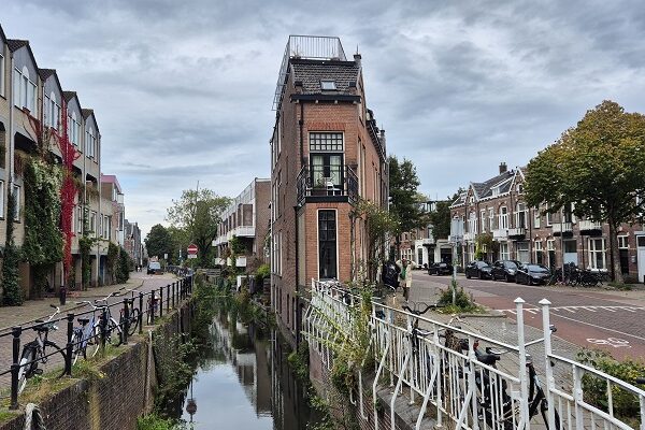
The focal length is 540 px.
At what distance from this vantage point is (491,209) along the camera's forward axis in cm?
5500

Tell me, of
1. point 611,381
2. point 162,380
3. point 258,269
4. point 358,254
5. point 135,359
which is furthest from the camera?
point 258,269

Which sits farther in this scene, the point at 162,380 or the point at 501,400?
the point at 162,380

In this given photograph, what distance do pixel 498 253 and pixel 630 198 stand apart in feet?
76.9

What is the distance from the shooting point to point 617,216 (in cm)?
3164

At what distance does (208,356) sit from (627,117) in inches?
1047

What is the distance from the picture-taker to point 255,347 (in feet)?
79.4

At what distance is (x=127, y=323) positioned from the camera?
11.6m

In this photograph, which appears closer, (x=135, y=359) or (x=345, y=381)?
(x=345, y=381)

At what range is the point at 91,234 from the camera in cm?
3434

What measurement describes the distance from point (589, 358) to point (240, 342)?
19992 mm

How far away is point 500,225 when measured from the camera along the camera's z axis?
53.0 m

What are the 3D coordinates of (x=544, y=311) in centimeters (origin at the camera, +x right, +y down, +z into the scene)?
(163, 71, 398)

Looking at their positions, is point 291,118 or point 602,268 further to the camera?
point 602,268

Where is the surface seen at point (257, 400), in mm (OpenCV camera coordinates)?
(-1965, 5604, 16344)

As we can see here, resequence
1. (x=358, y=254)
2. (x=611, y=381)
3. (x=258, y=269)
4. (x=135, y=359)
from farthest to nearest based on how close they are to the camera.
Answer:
(x=258, y=269) > (x=358, y=254) > (x=135, y=359) > (x=611, y=381)

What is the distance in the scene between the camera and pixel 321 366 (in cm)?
1298

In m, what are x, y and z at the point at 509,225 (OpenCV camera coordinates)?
(17.62, 0.96, 51.09)

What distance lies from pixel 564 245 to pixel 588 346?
33616 mm

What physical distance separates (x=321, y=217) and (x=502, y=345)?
13.7 m

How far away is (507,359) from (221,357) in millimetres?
16090

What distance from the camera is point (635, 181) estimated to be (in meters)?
29.5

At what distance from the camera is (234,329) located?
2978 centimetres
